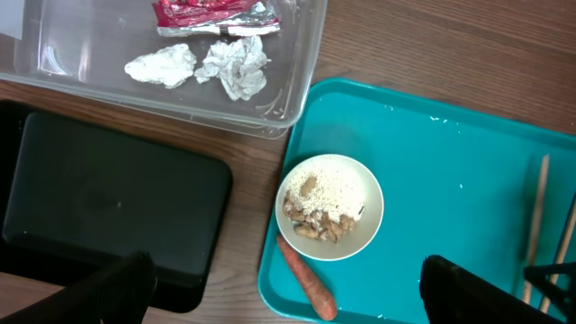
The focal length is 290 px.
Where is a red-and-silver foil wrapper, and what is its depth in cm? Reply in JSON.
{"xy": [255, 22], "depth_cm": 30.8}
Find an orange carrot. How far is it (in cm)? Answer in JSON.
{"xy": [322, 301], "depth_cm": 35.1}
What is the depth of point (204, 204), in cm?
36.0
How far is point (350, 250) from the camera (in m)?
0.332
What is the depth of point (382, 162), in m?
0.366
